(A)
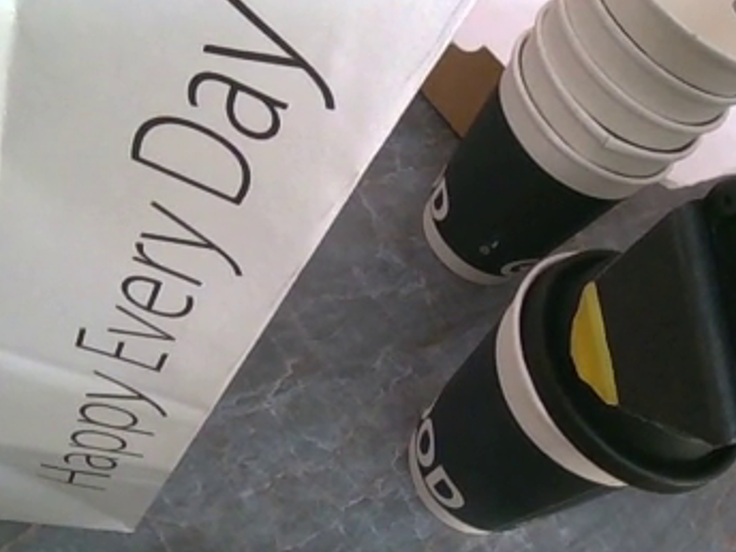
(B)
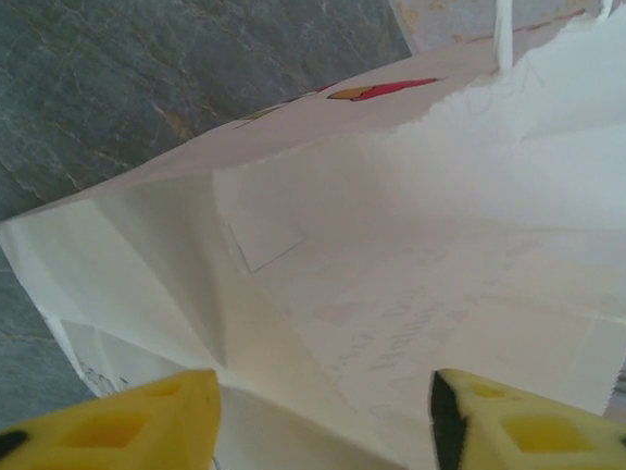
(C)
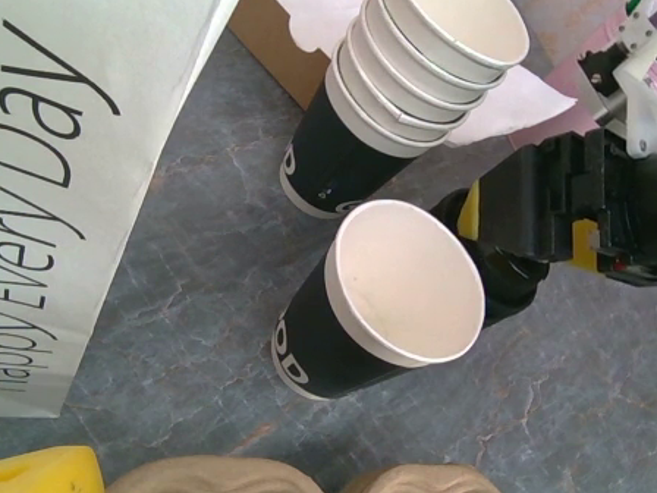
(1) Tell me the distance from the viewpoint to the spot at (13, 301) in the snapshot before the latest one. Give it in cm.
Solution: That's 25.4 centimeters.
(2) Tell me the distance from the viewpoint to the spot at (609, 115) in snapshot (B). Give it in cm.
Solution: It's 18.1 centimeters away.
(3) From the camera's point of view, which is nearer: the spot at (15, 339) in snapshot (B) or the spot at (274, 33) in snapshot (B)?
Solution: I'd say the spot at (15, 339) in snapshot (B).
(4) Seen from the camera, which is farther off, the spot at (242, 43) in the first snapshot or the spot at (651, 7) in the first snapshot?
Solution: The spot at (651, 7) in the first snapshot is the farther one.
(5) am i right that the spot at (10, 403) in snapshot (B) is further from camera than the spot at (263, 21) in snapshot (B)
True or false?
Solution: False
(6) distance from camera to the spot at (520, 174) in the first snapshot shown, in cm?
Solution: Its depth is about 36.1 centimeters.
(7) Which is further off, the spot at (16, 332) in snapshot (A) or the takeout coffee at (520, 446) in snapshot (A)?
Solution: The takeout coffee at (520, 446) in snapshot (A).
